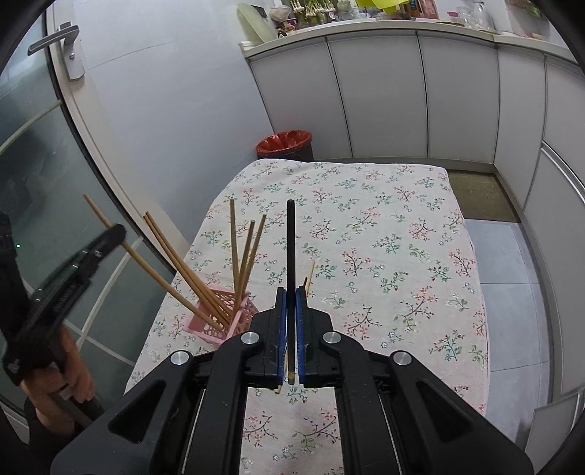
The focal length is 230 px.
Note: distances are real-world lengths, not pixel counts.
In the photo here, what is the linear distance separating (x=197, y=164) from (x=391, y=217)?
2.064ft

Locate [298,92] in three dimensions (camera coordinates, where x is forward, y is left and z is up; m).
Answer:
(0.925, -0.027, 0.708)

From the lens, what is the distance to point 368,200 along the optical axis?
48.3cm

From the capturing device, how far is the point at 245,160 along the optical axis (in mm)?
939

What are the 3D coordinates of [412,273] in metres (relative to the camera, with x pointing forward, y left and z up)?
(0.334, -0.198, -0.058)

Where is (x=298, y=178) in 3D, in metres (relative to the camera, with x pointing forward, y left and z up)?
(0.618, -0.017, 0.168)

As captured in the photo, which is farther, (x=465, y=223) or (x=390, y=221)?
(x=465, y=223)

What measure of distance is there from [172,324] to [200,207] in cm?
45.3

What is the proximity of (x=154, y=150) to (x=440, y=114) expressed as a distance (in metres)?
1.15

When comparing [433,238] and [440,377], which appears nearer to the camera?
[440,377]

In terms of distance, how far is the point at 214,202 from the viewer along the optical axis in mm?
605

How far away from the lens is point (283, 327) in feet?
0.28

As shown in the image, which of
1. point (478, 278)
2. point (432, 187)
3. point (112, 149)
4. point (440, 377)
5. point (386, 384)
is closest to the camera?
point (386, 384)

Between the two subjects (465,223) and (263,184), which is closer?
(263,184)

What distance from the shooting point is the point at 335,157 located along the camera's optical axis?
1141 mm

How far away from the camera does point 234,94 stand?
815 mm

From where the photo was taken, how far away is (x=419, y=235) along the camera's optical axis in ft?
1.24

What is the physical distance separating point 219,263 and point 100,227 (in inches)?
10.99

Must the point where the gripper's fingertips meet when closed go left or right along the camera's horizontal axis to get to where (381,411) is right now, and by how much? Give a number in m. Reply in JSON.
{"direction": "right", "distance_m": 0.023}

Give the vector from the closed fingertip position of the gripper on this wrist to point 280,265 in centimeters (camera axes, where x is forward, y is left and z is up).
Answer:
(29.9, 2.3, -1.5)

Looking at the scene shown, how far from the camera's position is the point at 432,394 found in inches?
1.85

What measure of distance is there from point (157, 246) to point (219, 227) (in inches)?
6.61

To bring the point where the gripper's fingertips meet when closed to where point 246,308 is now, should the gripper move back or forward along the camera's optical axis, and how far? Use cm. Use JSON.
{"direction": "forward", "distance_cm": 14.7}

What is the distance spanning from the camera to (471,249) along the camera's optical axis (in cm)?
31.7

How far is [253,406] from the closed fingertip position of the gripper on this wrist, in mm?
241

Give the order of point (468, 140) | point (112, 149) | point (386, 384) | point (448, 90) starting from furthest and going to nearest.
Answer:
point (468, 140), point (448, 90), point (112, 149), point (386, 384)

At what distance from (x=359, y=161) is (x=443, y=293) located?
0.96 m
